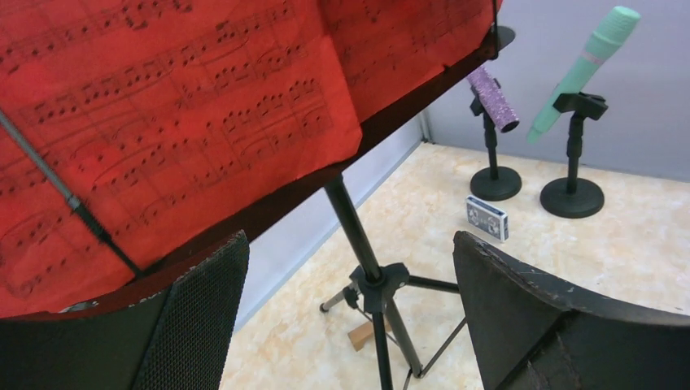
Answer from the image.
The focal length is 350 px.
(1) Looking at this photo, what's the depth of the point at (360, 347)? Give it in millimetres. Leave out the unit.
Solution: 604
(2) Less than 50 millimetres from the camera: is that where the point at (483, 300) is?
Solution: No.
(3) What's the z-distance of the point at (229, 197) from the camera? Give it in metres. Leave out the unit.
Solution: 0.205
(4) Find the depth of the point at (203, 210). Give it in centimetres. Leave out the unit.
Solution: 19.9
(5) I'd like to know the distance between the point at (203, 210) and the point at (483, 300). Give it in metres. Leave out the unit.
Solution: 0.154
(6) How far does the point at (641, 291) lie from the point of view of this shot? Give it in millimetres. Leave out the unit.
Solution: 526
